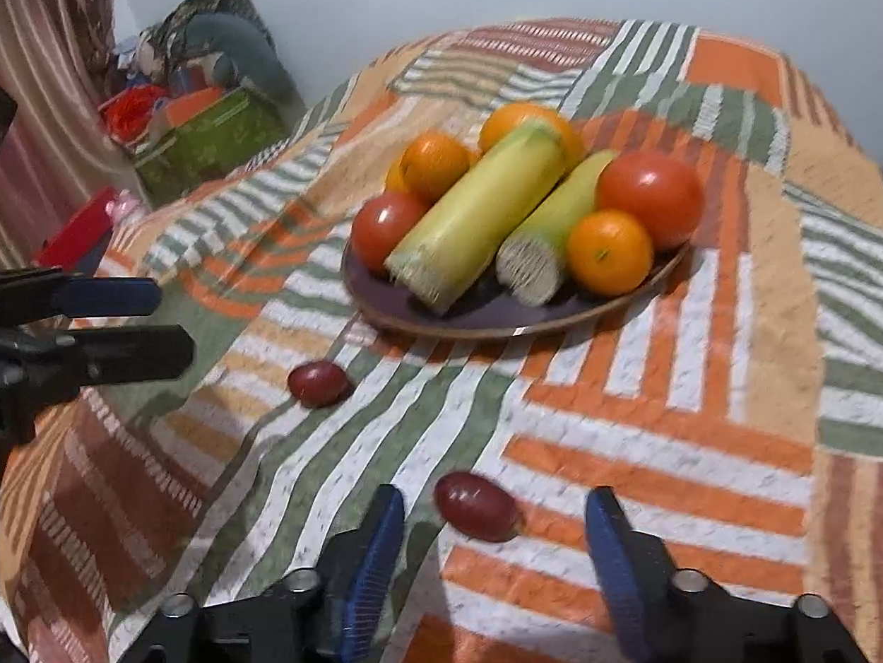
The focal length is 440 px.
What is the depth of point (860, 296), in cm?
16.0
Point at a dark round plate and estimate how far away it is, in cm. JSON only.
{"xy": [487, 310], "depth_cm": 19.7}
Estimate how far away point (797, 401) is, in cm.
14.2
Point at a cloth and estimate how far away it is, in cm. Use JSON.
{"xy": [792, 415], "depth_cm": 14.0}
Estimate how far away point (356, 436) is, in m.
0.169
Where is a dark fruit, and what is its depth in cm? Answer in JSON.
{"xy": [475, 505], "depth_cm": 13.1}
